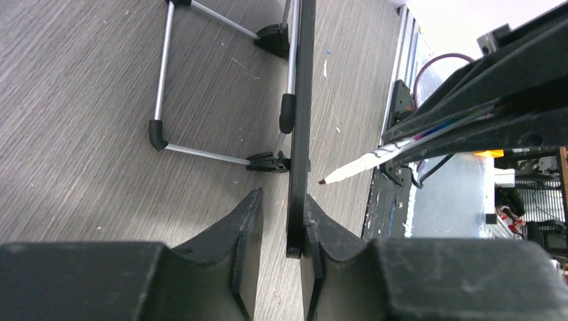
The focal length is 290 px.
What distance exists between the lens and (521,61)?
0.459 ft

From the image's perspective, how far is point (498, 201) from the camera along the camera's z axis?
3.373 m

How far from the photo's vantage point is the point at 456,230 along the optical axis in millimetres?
637

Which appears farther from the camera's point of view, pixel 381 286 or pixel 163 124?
pixel 163 124

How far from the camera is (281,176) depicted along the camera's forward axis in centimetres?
33.1

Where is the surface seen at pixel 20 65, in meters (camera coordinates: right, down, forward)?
(-0.177, -0.065, 0.193)

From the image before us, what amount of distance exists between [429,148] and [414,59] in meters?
0.516

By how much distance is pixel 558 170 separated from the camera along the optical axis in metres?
2.836

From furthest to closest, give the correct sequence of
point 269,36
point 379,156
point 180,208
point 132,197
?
point 269,36 → point 180,208 → point 132,197 → point 379,156

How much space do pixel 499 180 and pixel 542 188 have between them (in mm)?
440

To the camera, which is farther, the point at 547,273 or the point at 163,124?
the point at 163,124

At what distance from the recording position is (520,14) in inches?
22.57

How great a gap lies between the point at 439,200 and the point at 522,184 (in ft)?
11.879

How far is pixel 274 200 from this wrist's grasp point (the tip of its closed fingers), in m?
0.171

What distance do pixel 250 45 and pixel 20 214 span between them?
25.6 centimetres

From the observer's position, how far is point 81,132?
0.210 metres

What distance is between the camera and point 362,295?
0.046 meters

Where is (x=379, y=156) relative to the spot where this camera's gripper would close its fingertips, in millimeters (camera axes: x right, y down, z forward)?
(67, -22, 44)

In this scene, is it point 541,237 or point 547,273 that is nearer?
point 547,273

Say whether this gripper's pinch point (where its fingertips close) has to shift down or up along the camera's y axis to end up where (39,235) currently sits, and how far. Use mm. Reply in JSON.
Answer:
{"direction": "down", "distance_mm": 30}

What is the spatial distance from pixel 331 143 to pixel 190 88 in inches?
7.99

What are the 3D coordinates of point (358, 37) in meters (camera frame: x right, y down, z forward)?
(0.124, -0.210, 0.482)

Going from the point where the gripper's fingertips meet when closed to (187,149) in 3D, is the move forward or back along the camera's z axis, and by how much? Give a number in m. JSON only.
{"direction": "forward", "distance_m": 0.104}

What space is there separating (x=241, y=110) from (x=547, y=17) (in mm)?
242

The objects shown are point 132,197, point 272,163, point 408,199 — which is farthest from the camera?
point 408,199

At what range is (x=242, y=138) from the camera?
0.303 metres

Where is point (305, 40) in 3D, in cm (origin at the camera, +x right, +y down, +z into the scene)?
(1.0, -5.4, 12.8)
